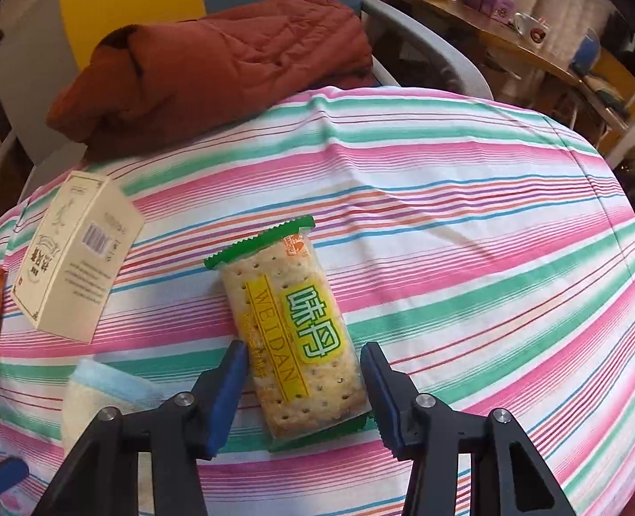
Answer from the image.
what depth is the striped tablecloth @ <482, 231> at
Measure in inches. approximately 6.7 inches
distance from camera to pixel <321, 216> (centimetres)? approximately 17.2 centimetres
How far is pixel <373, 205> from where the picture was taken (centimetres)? approximately 17.4 centimetres
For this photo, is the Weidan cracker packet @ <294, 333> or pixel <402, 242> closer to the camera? the Weidan cracker packet @ <294, 333>
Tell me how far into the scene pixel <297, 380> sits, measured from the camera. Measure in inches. approximately 4.1 inches
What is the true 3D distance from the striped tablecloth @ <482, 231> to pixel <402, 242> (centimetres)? approximately 6.7 centimetres
